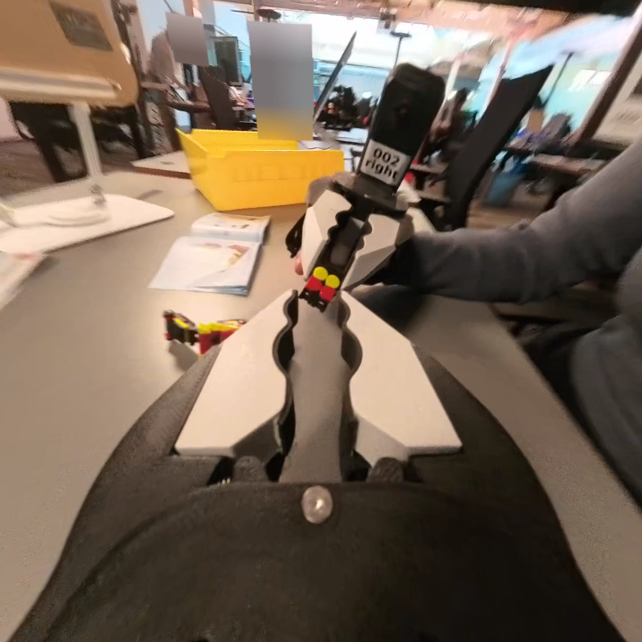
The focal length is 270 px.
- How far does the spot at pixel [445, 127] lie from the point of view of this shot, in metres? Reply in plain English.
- Relative to the camera, the spot at pixel [445, 127] sits at a depth of 4.174m.
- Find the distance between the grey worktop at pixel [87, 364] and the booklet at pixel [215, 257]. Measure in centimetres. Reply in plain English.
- The 3D distance between the grey worktop at pixel [87, 364] and the booklet at pixel [215, 257] comes to 18.4cm.
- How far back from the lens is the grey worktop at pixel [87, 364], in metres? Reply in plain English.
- The estimated depth of the grey worktop at pixel [87, 364] from the camera is 0.204m.
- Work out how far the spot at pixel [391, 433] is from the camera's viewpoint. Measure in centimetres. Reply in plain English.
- Measured from the camera, the spot at pixel [391, 433] is 6.7cm away.
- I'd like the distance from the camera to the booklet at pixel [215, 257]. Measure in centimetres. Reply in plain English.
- Seen from the camera, the booklet at pixel [215, 257] lies at a depth of 34.1cm.
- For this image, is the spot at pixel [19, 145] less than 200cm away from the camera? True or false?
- false
